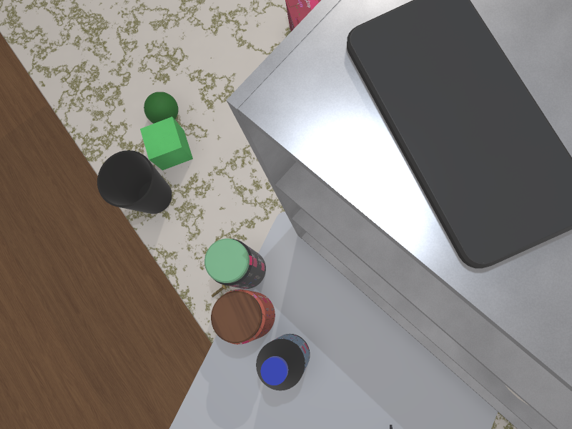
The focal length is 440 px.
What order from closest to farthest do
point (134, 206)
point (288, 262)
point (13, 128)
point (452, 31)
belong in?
1. point (452, 31)
2. point (134, 206)
3. point (288, 262)
4. point (13, 128)

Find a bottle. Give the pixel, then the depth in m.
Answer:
(282, 362), 0.491 m

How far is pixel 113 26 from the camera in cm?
82.5

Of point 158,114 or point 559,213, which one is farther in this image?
point 158,114

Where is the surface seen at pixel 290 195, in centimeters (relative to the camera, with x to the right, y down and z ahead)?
(0.4, -1.7, 38.9)

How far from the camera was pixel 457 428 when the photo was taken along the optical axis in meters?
0.621

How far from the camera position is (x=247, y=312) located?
1.854ft

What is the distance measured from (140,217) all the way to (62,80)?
31.5cm

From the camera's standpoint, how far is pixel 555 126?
221 mm

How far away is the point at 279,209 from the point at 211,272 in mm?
195

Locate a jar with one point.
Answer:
(242, 316)

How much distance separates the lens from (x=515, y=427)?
0.606 meters

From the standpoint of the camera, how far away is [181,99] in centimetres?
77.8

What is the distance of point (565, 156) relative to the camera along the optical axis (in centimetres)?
20.9

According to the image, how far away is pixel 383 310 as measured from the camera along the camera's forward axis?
2.173ft

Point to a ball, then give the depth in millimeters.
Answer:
(160, 106), 719 millimeters

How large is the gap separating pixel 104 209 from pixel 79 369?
1.675 feet

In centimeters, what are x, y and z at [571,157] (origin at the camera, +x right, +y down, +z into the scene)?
(13.7, -2.7, 21.0)

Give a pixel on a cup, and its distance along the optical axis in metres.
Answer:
(133, 183), 0.723 metres

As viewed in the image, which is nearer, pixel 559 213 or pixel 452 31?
pixel 559 213

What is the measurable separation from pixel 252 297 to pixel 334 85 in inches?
15.17
